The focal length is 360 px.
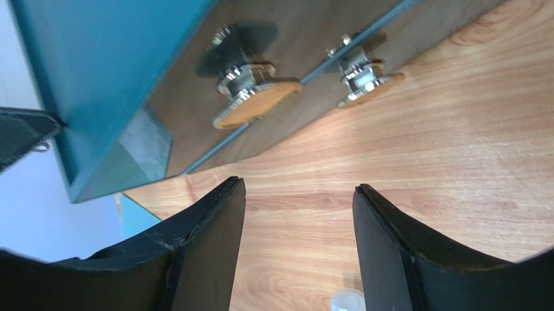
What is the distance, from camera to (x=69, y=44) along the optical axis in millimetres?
193

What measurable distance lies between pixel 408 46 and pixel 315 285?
23.1 cm

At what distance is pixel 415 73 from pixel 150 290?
20.2 centimetres

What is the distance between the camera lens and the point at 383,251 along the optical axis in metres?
0.09

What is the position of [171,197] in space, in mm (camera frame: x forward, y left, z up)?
(520, 148, -59)

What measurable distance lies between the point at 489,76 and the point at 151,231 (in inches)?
7.24

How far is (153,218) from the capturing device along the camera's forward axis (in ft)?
1.93

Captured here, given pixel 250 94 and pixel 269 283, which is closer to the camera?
pixel 250 94

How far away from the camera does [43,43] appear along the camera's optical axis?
0.23 meters

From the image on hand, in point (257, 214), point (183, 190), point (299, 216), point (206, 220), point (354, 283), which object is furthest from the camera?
point (183, 190)

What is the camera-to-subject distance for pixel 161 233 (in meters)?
0.09

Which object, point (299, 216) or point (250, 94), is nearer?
point (250, 94)

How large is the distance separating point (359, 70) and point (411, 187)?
10.2 cm

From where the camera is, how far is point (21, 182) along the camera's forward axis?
0.65m

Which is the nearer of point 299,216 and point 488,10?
point 488,10

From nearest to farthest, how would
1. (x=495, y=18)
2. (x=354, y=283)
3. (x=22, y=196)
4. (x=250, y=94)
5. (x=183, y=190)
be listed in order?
1. (x=250, y=94)
2. (x=495, y=18)
3. (x=354, y=283)
4. (x=183, y=190)
5. (x=22, y=196)

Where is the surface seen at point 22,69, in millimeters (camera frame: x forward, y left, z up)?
(447, 306, 104)

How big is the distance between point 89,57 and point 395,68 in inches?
6.61

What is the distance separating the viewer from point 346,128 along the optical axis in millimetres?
266

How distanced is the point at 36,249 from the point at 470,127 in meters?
0.71

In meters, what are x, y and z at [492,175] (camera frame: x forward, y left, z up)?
(0.196, -0.122, -0.011)

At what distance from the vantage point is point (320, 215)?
0.31 meters

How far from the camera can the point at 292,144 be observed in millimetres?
313
